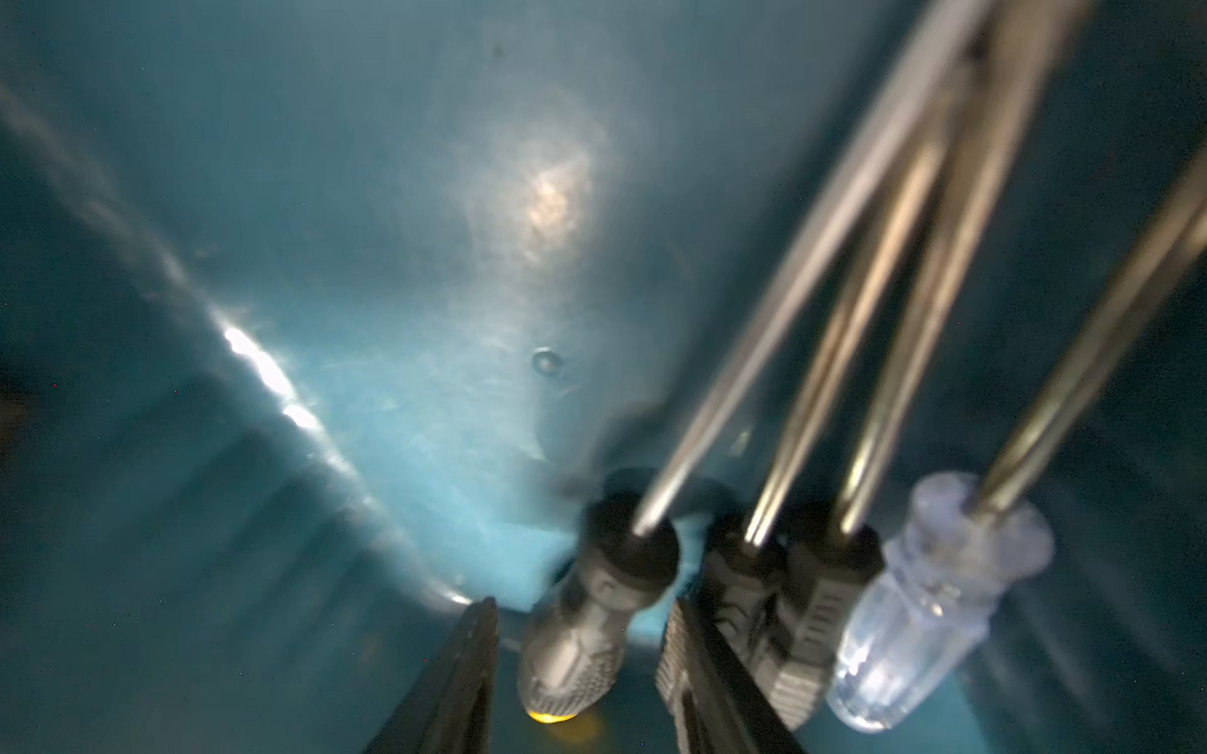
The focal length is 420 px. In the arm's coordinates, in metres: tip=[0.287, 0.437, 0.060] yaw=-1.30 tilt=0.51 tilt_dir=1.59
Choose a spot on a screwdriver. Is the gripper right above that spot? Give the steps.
Screwdriver: at (587, 627)
Where the gripper would land: (590, 622)
Error right in the image ≈ -0.001 m
Error up in the image ≈ -0.002 m
Image right, in the arm's axes = (cos(yaw), sin(yaw)) = (cos(-1.30), sin(-1.30)) = (0.267, -0.964)
Image up, in the arm's axes = (-sin(yaw), cos(yaw)) = (0.964, 0.267)
Move = error right * image right + error up * image up = -0.001 * (0.267, -0.964) + (-0.002) * (0.964, 0.267) = (-0.002, 0.000) m
New position = tip + move = (0.287, 0.437) + (-0.002, 0.000) = (0.285, 0.437) m
Length of the move = sqrt((-0.002)^2 + 0.000^2) = 0.002 m
Lined up (within 0.02 m)? 0.002 < 0.02, so yes
